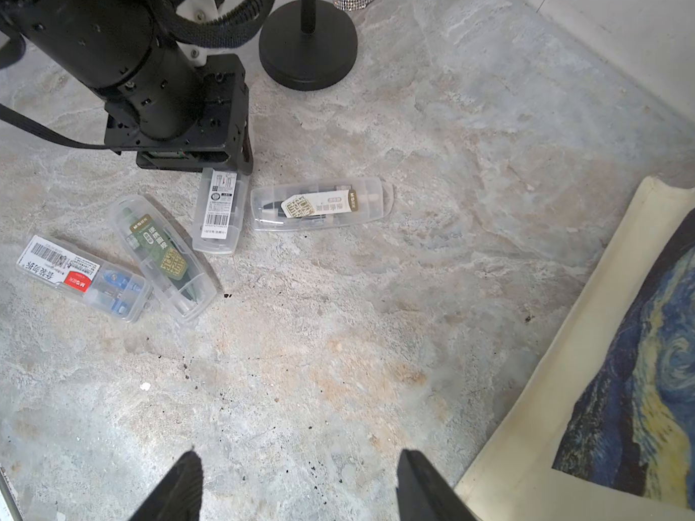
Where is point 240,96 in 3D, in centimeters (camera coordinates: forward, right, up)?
(24.3, -8.1, 11.2)

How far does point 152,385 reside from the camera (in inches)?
10.88

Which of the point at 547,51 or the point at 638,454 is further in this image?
the point at 547,51

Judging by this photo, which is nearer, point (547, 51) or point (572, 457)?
point (572, 457)

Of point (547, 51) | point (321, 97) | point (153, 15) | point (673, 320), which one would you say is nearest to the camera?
point (153, 15)

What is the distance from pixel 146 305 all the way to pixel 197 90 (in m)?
0.187

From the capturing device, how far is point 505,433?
11.40 inches

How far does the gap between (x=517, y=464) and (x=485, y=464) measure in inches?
0.87

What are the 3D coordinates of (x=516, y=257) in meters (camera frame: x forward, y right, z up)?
(0.353, 0.158, 0.002)

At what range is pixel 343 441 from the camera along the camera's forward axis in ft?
0.924

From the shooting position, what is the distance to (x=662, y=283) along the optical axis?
9.87 inches

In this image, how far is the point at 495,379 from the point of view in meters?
0.311

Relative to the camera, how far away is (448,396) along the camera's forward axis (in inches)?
11.90

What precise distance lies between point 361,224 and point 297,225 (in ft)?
0.213

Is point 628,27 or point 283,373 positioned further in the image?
point 628,27

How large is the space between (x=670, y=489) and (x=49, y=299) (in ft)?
1.483

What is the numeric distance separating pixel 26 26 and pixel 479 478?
0.389 m

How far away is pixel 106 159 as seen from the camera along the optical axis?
1.123 feet

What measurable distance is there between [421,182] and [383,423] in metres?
0.226

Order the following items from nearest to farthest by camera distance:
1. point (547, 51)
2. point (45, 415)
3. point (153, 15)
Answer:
point (153, 15)
point (45, 415)
point (547, 51)

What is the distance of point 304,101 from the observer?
15.55 inches

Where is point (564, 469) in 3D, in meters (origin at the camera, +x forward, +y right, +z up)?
(0.232, 0.135, -0.123)

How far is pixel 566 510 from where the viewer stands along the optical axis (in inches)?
8.59
